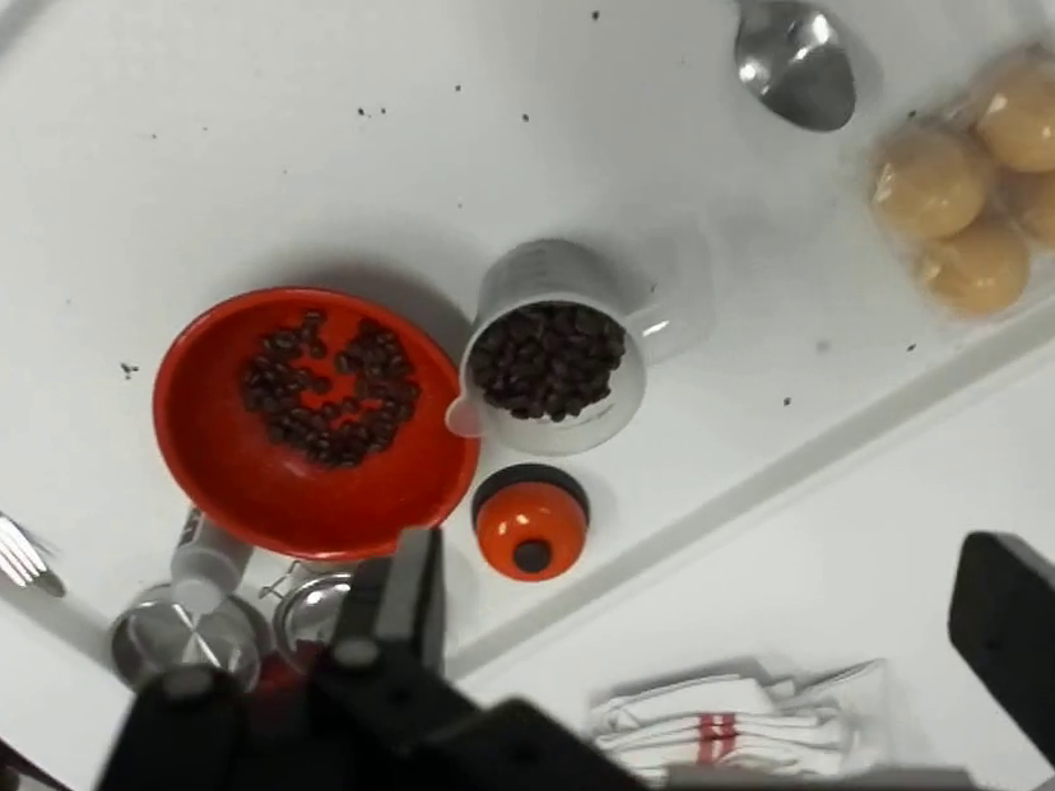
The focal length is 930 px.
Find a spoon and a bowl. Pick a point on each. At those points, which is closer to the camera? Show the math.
Spoon: at (793, 61), depth ≈ 42.3 cm
Bowl: at (311, 511), depth ≈ 52.2 cm
Comparison: 42.3 < 52.2
Closer to the camera: spoon
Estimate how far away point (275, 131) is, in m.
0.442
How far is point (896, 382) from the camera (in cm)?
51.7
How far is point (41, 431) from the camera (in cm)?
53.3
